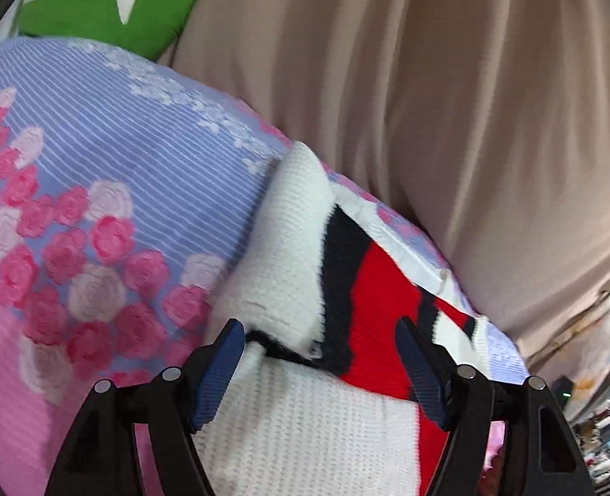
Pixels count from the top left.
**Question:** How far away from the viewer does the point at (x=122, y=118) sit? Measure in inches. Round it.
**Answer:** 7 inches.

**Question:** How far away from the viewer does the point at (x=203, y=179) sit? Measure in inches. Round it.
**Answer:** 8 inches.

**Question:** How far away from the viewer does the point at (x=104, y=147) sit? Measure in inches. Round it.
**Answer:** 6 inches.

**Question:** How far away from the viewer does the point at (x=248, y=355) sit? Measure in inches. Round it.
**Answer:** 6 inches.

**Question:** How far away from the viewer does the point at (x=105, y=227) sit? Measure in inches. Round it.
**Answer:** 5 inches.

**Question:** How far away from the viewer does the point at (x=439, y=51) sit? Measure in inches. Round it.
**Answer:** 9 inches.

